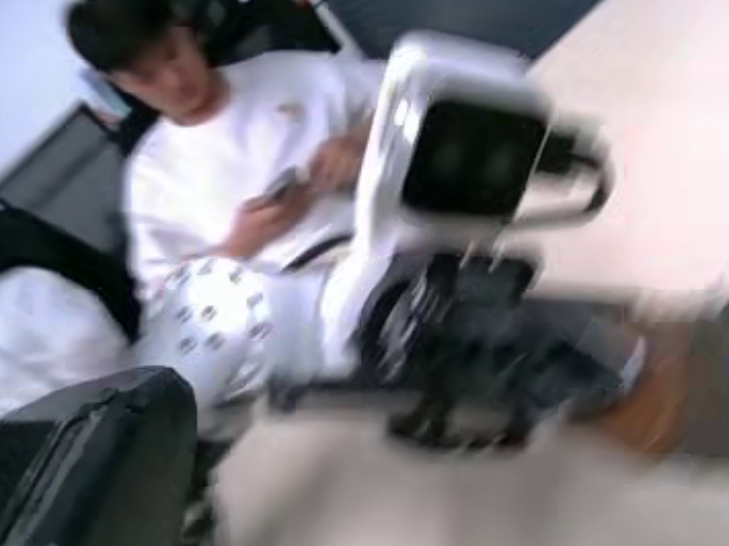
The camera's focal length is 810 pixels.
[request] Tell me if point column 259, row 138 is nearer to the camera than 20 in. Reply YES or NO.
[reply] NO
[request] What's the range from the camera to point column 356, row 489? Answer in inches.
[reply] Approx. 16.4 in
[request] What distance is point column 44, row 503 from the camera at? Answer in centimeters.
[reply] Approx. 6.2 cm
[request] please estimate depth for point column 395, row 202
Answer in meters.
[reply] Approx. 0.238 m
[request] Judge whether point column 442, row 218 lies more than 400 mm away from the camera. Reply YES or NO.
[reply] NO
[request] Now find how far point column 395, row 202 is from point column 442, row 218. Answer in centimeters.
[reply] Approx. 1.5 cm
